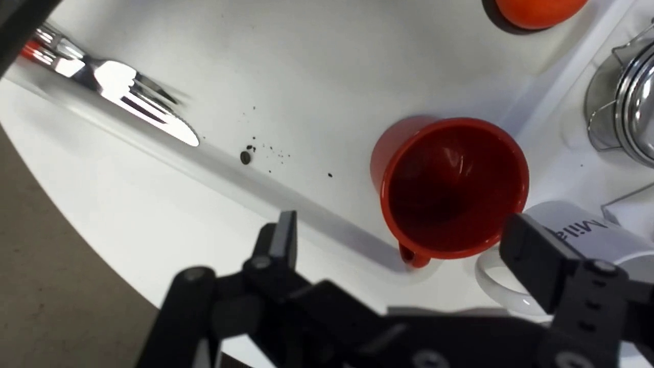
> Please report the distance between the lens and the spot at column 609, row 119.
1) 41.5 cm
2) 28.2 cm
2
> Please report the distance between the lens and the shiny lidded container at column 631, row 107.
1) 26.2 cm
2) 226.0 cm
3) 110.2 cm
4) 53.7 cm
1
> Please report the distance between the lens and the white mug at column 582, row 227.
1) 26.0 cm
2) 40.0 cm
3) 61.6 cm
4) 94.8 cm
1
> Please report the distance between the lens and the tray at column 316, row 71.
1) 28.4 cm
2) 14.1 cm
1
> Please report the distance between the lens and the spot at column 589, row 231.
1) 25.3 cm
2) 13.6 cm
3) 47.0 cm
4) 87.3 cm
1
